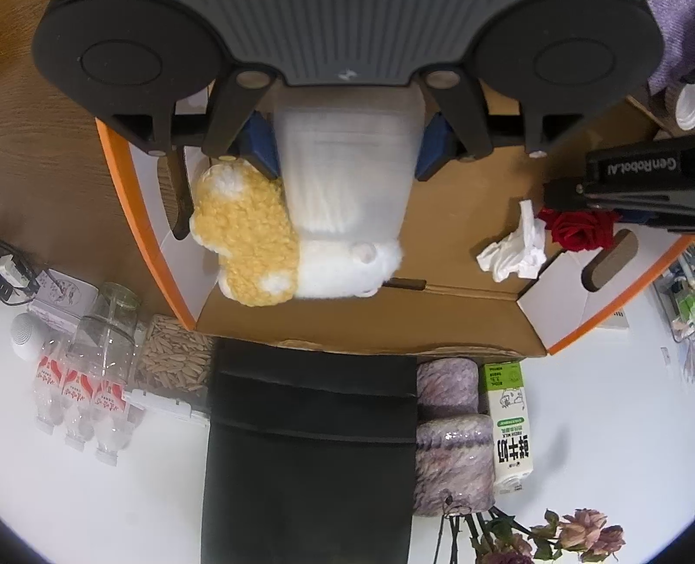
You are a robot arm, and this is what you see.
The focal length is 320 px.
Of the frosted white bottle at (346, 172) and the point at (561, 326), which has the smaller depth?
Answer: The frosted white bottle at (346, 172).
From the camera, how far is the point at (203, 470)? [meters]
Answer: 0.346 meters.
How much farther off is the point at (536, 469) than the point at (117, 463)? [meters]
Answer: 0.161 meters.
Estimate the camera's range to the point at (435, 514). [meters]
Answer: 0.302 meters.
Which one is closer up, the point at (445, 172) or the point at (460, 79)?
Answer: The point at (460, 79).
